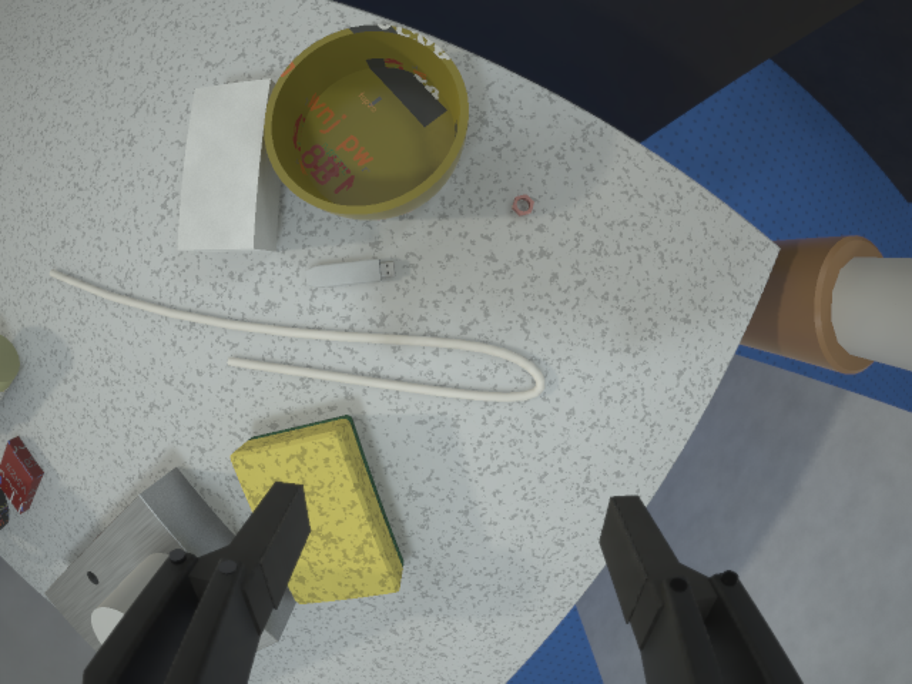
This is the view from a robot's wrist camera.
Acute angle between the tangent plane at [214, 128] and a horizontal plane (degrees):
0
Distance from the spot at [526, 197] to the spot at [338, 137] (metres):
0.101
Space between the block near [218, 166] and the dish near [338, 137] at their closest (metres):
0.005
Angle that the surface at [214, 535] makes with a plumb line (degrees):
0
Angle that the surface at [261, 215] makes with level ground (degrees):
88
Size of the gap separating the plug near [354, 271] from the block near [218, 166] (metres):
0.021
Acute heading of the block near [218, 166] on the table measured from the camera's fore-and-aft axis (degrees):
6
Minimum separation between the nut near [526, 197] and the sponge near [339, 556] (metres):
0.136
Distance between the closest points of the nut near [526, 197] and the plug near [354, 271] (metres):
0.065
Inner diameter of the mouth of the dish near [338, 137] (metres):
0.084
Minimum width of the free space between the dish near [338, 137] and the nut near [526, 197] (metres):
0.033
